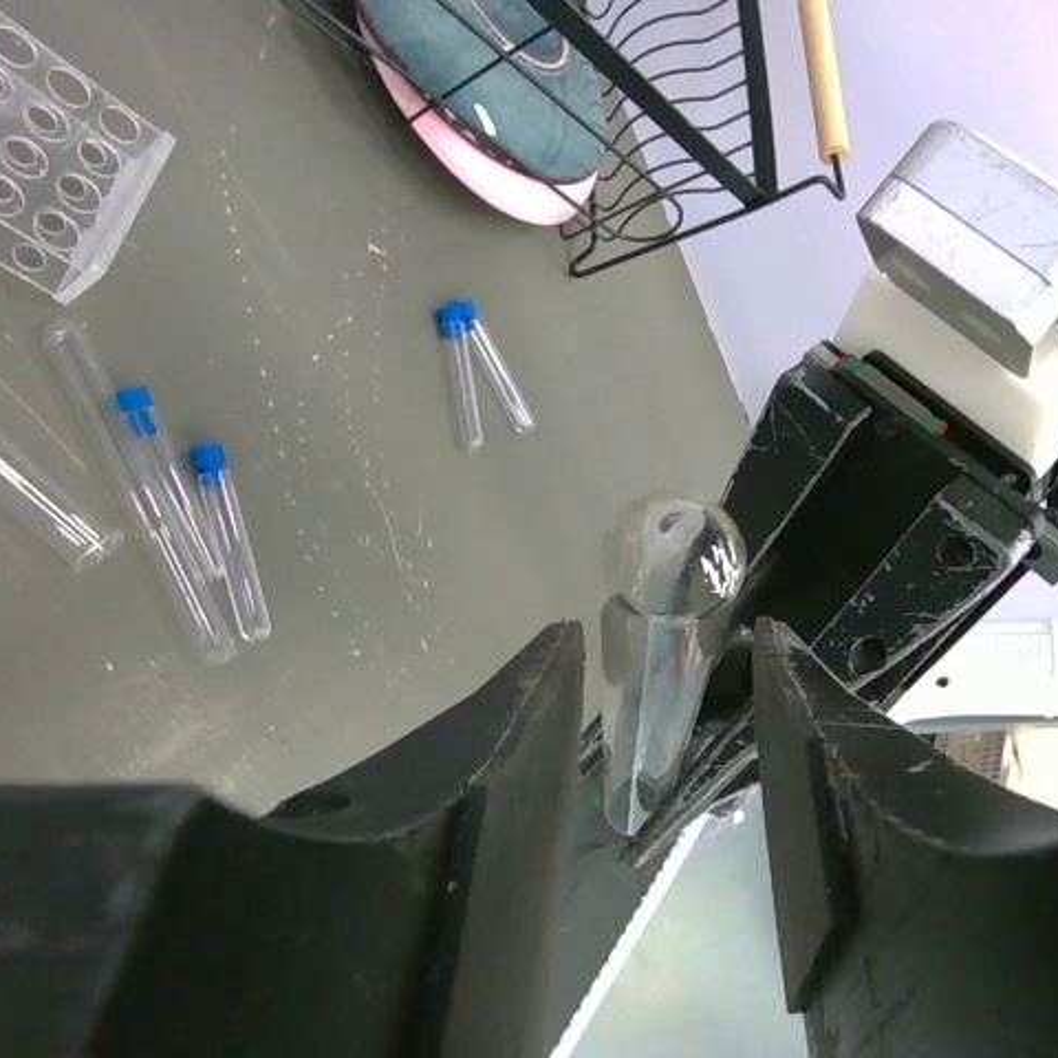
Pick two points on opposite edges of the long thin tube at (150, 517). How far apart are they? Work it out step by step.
Actual size ≈ 14.9 cm
Edges: (58, 323), (219, 661)
Size in pixels = √((219 − 58)² + (661 − 323)²) = 374 px
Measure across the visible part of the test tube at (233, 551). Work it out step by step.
Actual size ≈ 8.9 cm
Edges: (204, 443), (258, 639)
Size in pixels = √((258 − 204)² + (639 − 443)²) = 203 px
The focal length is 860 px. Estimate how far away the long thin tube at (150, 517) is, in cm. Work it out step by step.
Depth = focal length × actual size ÷ size in pixels = 860 × 14.9 ÷ 374 = 34.3 cm
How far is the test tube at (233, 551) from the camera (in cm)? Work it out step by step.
Depth = focal length × actual size ÷ size in pixels = 860 × 8.9 ÷ 203 = 37.7 cm
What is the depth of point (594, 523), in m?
0.589
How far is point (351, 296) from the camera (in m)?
0.454
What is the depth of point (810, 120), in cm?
69.1
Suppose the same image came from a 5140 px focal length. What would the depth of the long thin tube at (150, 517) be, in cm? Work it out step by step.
Depth = focal length × actual size ÷ size in pixels = 5140 × 14.9 ÷ 374 = 204.8 cm
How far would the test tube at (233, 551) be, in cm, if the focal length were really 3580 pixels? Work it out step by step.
Depth = focal length × actual size ÷ size in pixels = 3580 × 8.9 ÷ 203 = 157.0 cm
